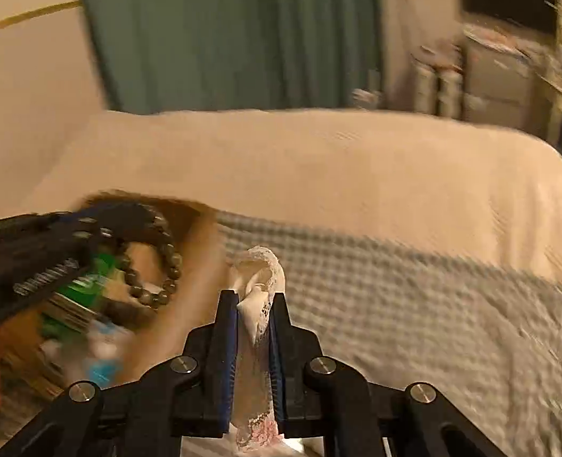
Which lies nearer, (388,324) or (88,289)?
(88,289)

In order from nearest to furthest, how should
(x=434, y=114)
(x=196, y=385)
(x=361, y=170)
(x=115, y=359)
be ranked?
(x=196, y=385) → (x=115, y=359) → (x=361, y=170) → (x=434, y=114)

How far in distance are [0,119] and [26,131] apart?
10.3 cm

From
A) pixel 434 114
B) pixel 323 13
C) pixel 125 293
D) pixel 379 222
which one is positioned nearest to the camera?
pixel 125 293

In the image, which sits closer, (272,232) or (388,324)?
(388,324)

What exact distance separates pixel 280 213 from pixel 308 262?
0.106 m

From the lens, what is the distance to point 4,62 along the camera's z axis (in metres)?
0.595

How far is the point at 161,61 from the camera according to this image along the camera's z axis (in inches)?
50.24

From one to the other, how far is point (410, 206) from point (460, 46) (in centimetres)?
175.5

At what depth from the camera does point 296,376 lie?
81 mm

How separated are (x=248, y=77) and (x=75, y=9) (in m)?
1.391

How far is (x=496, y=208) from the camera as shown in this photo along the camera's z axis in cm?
48.5

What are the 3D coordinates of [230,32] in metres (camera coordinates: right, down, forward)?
(-0.289, -1.199, 1.739)

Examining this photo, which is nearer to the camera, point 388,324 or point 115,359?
point 115,359

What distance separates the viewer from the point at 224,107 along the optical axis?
6.019ft

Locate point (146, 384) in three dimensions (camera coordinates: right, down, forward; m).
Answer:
(-0.032, 0.039, 0.070)

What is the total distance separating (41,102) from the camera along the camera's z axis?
0.757m

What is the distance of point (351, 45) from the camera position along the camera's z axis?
6.596 ft

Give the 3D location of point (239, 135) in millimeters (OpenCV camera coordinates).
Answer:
(-89, -203, 696)

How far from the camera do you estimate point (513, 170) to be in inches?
20.52

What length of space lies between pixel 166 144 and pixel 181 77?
914mm

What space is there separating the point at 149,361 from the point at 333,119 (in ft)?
2.016

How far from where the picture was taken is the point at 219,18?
5.270 feet
